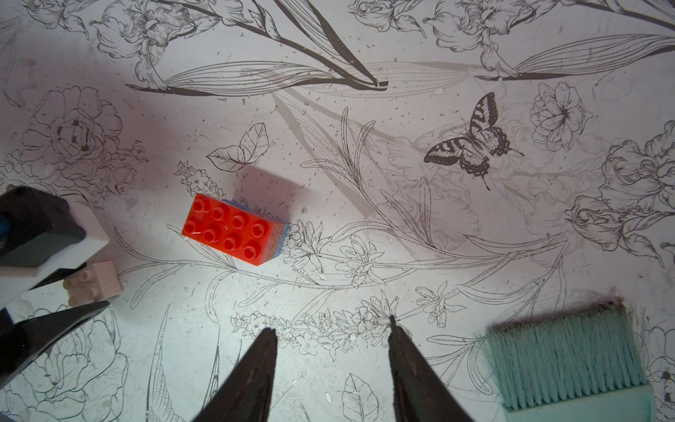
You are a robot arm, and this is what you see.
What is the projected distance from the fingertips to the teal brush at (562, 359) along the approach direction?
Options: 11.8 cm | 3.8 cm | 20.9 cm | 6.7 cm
6.7 cm
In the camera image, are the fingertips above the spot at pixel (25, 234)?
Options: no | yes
no
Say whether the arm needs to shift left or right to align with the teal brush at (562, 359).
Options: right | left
right
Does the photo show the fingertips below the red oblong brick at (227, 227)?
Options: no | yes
yes
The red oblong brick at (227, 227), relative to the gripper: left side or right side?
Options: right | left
left
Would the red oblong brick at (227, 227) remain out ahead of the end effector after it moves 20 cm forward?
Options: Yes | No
No
